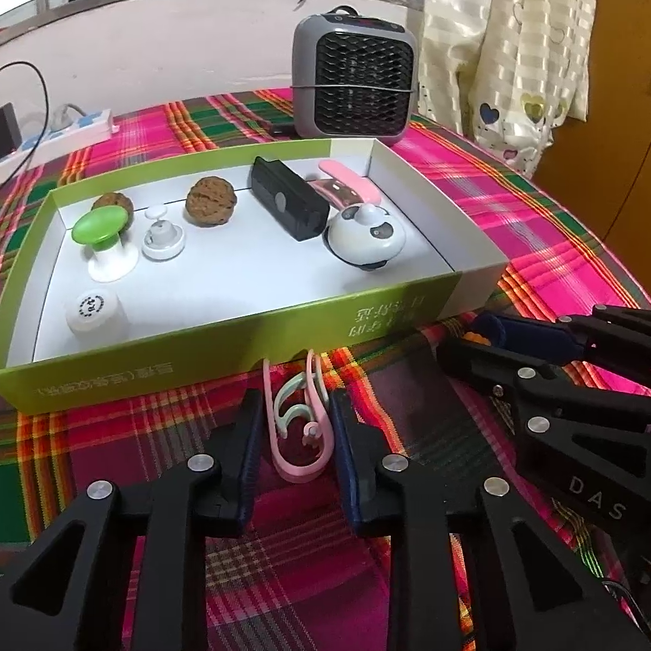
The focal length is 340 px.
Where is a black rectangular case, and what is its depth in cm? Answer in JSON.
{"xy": [289, 197], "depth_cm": 18.3}
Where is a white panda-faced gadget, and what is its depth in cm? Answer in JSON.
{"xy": [364, 238], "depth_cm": 17.1}
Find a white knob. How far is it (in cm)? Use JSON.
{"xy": [163, 235], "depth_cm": 16.3}
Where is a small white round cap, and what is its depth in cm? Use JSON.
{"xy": [96, 312], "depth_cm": 12.6}
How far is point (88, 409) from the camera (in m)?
0.118
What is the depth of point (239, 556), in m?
0.090
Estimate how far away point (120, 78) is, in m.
0.380
